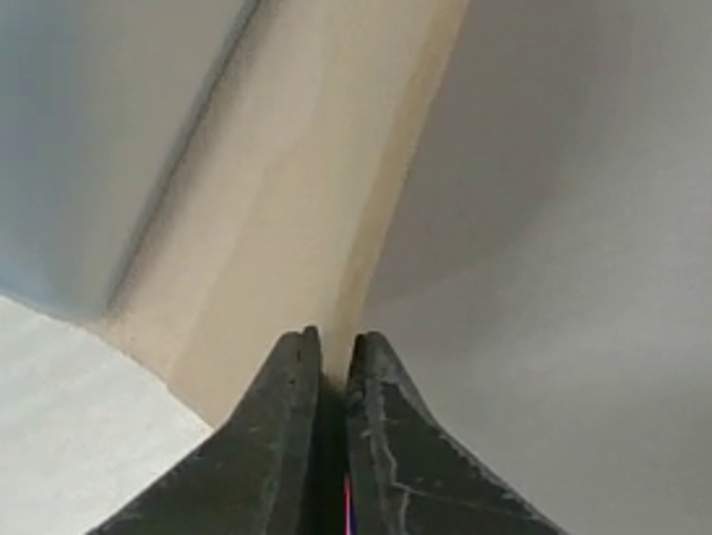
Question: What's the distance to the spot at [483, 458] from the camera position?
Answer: 18.7 cm

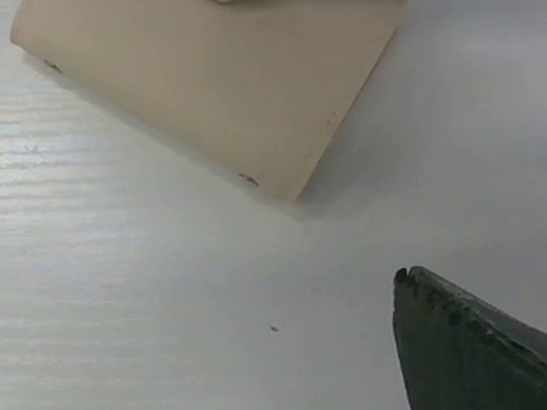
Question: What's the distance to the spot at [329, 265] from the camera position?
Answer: 23.9 cm

